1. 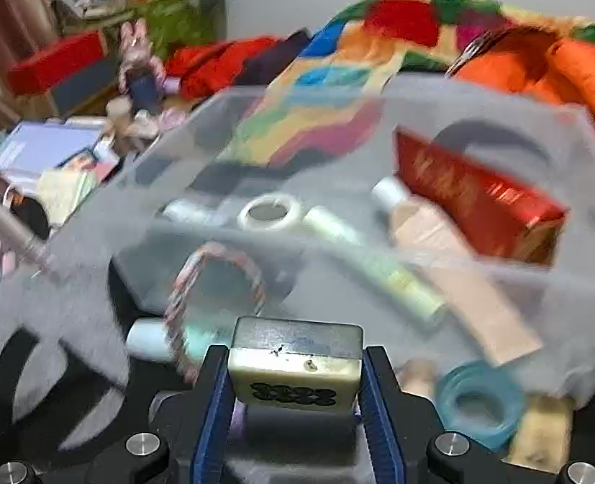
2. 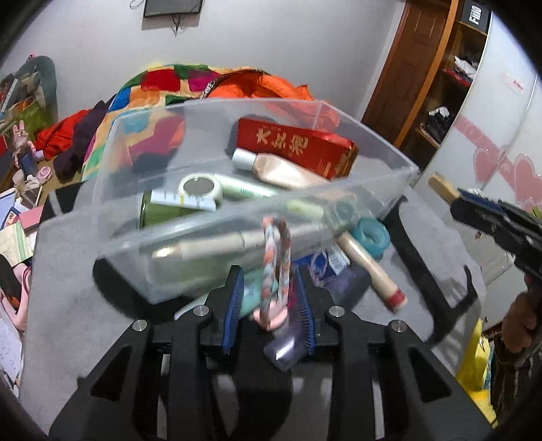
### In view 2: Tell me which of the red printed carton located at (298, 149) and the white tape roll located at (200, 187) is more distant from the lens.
the red printed carton

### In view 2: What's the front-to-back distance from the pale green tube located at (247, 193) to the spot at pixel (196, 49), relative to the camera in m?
~0.900 metres

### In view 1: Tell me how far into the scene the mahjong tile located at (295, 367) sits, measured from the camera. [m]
~0.110 metres

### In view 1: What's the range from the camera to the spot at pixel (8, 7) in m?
~1.395 metres

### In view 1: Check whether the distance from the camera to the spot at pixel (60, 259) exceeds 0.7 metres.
no

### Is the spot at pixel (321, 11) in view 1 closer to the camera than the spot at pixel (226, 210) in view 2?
no

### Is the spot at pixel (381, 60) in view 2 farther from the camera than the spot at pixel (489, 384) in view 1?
yes

